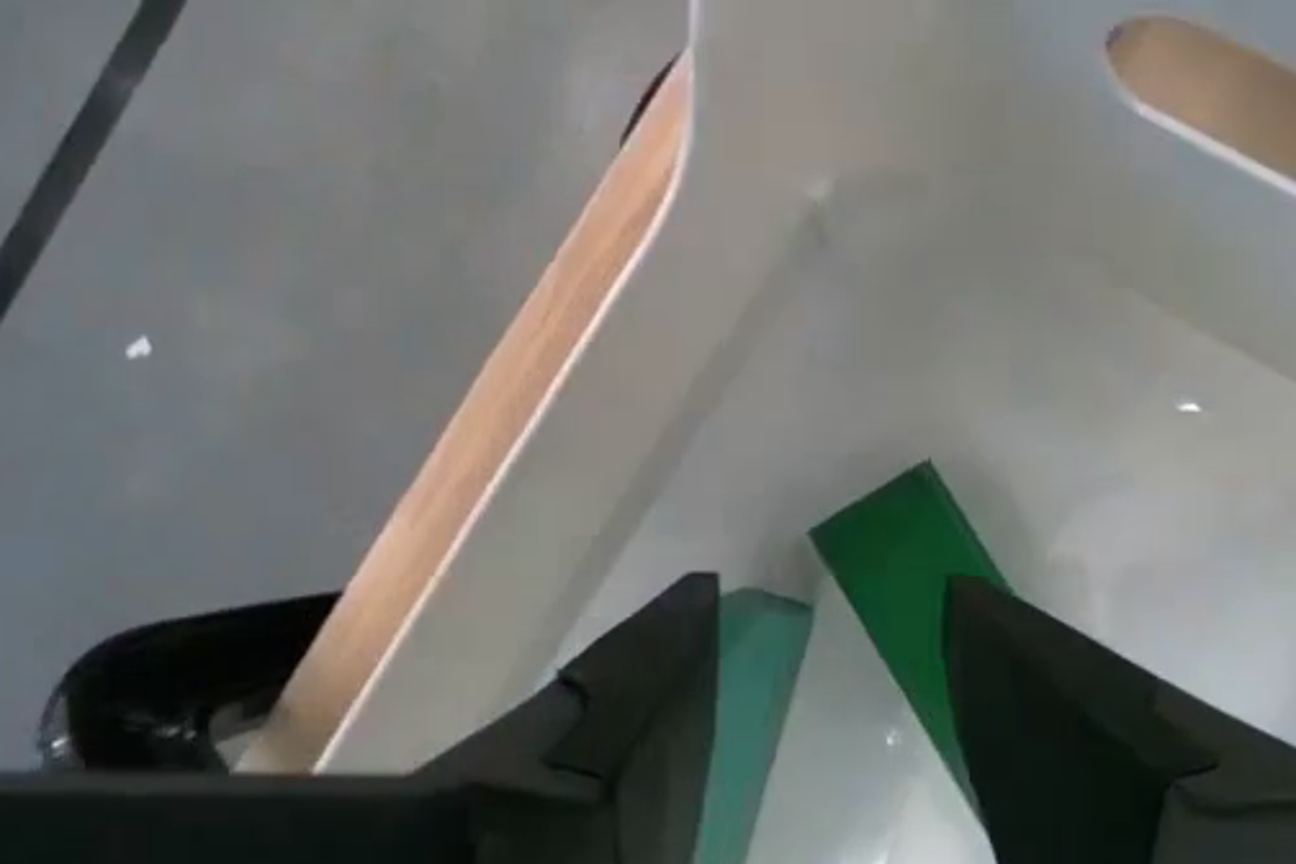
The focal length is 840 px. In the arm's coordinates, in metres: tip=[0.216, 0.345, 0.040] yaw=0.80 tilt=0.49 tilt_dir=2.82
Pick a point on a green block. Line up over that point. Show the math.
Green block: at (919, 605)
Where the gripper would land: (872, 599)
Offset right in the image ≈ 0.008 m
Offset up in the image ≈ -0.001 m
Image right, in the arm's axes = (cos(yaw), sin(yaw)) = (cos(0.80), sin(0.80)) = (0.697, 0.717)
Image up, in the arm's axes = (-sin(yaw), cos(yaw)) = (-0.717, 0.697)
Move = offset right × image right + offset up × image up = 0.008 × (0.697, 0.717) + (-0.001) × (-0.717, 0.697) = (0.006, 0.005) m
New position = tip + move = (0.216, 0.345) + (0.006, 0.005) = (0.222, 0.350) m
Length of the move = √(0.006² + 0.005²) = 0.008 m
Lined up already (within 0.02 m)? 0.008 < 0.02, so yes
